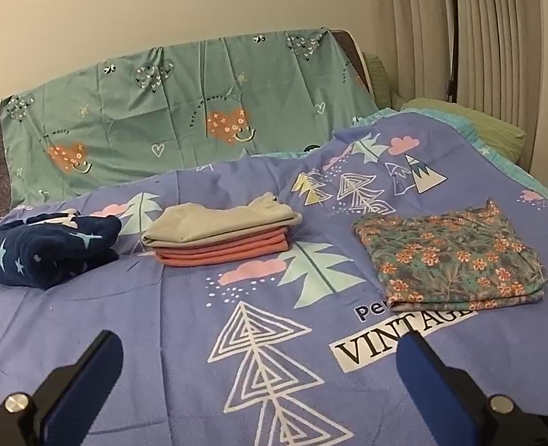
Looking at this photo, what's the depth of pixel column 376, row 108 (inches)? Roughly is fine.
About 44 in.
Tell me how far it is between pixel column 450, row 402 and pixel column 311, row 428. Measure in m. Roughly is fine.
About 0.21 m.
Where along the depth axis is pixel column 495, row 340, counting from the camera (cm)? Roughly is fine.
About 28 cm.
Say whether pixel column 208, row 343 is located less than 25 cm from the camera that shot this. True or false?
False.
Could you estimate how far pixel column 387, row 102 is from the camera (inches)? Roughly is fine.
About 52 in.
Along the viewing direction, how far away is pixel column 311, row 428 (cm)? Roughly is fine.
About 24 cm.
